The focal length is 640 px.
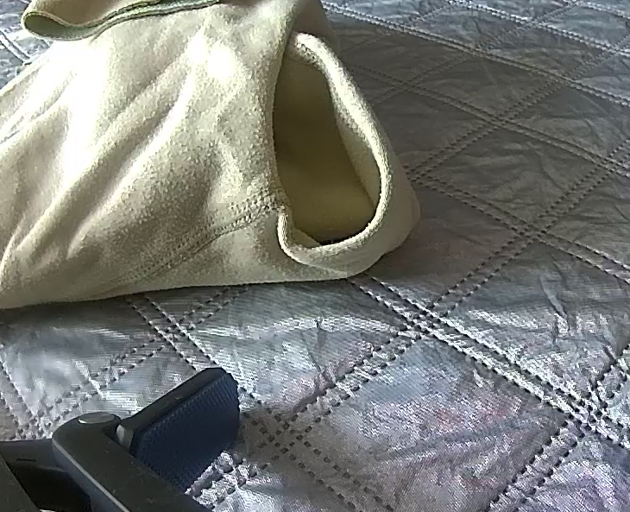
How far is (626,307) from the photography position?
151 mm

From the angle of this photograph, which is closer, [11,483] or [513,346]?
[11,483]

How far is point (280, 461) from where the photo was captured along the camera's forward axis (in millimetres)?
135

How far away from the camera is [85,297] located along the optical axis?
0.171 metres

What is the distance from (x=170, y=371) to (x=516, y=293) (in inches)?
3.59

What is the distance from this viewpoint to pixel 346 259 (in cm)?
15.2

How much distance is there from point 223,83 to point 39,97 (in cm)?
7.2

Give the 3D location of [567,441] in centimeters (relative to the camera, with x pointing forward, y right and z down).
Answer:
(12.7, 5.3, 4.1)

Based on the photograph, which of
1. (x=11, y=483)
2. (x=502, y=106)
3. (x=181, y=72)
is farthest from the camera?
(x=502, y=106)

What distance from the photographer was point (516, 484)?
122 millimetres

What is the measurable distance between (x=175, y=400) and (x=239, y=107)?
7.4 cm

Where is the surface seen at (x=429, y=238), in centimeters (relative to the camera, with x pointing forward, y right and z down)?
(18.3, 3.3, -0.5)

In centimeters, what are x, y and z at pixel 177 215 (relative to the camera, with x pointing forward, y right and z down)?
(15.6, -3.4, -1.0)

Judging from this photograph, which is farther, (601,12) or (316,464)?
(601,12)

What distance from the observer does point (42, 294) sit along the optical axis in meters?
0.164

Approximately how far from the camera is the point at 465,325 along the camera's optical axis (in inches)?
6.14

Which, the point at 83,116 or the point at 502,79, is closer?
the point at 83,116

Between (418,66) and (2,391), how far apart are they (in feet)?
0.683

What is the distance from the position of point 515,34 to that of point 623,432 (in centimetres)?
21.7

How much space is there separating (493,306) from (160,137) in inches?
3.73

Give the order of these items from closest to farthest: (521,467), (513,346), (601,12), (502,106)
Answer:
1. (521,467)
2. (513,346)
3. (502,106)
4. (601,12)

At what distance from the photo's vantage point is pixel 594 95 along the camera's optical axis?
0.234 metres

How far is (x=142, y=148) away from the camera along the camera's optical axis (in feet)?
0.530
